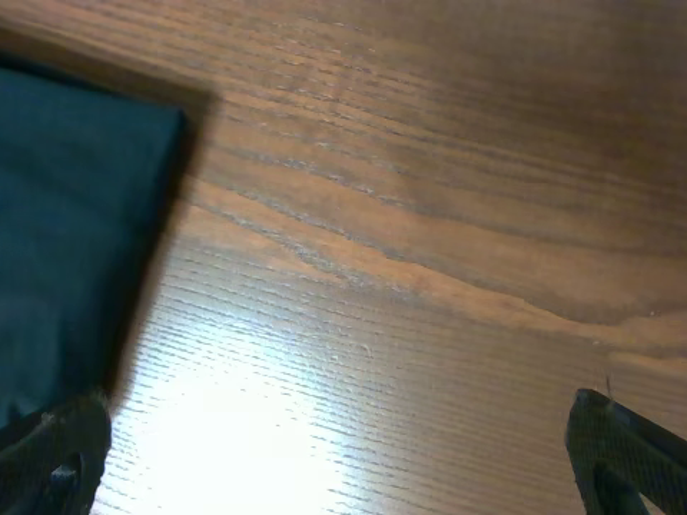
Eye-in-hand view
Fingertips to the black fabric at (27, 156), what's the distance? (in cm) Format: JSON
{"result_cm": 23.2}

